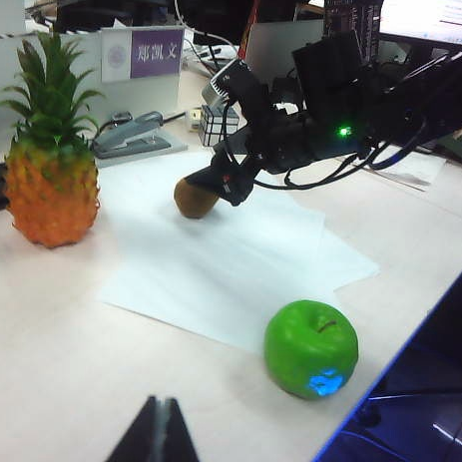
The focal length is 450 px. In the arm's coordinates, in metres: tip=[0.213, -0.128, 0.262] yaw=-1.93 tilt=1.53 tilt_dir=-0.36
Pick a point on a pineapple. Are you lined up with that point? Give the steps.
Pineapple: at (50, 183)
Where the gripper would land if it went straight down: below the image
Gap right in the image ≈ -0.146 m
Gap up in the image ≈ 0.360 m
Image right, in the arm's axes = (cos(yaw), sin(yaw)) = (cos(-1.93), sin(-1.93)) = (-0.352, -0.936)
Image up, in the arm's axes = (-sin(yaw), cos(yaw)) = (0.936, -0.352)
Move = gap right × image right + gap up × image up = -0.146 × (-0.352, -0.936) + 0.360 × (0.936, -0.352) = (0.388, 0.010) m
New position = tip + move = (0.213, -0.128) + (0.388, 0.010) = (0.601, -0.118) m
Distance to move = √(0.388² + 0.010²) = 0.388 m
Lined up (within 0.02 m)? 0.388 ≥ 0.02, so no
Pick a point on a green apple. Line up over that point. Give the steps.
Green apple: at (309, 347)
Where the gripper would land if it went straight down: below the image
Gap right in the image ≈ 0.103 m
Gap up in the image ≈ 0.199 m
Image right, in the arm's axes = (cos(yaw), sin(yaw)) = (cos(-1.93), sin(-1.93)) = (-0.352, -0.936)
Image up, in the arm's axes = (-sin(yaw), cos(yaw)) = (0.936, -0.352)
Move = gap right × image right + gap up × image up = 0.103 × (-0.352, -0.936) + 0.199 × (0.936, -0.352) = (0.150, -0.166) m
New position = tip + move = (0.213, -0.128) + (0.150, -0.166) = (0.363, -0.294) m
Distance to move = √(0.150² + (-0.166)²) = 0.224 m
Lined up before moving (within 0.02 m)? 0.224 ≥ 0.02, so no
